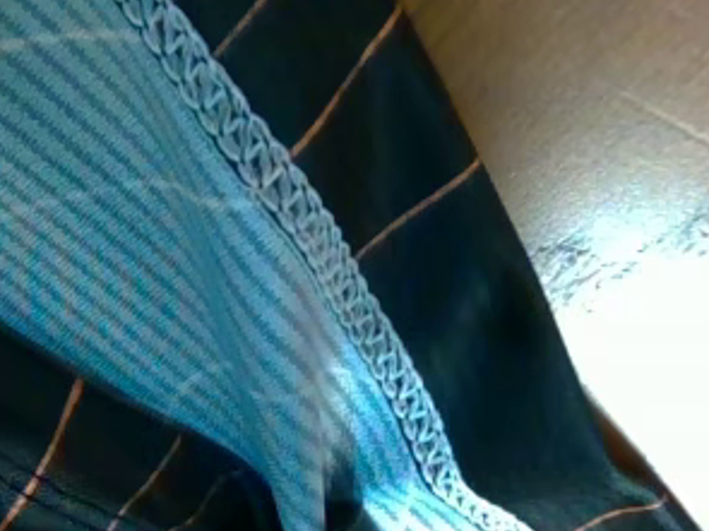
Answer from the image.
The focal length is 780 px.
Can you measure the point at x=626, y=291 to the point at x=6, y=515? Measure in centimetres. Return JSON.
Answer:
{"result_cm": 7.6}
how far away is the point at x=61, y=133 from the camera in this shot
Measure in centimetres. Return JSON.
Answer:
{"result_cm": 7.1}
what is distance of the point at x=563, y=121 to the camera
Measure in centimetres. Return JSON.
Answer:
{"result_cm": 7.2}
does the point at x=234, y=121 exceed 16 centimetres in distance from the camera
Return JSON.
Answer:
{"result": false}
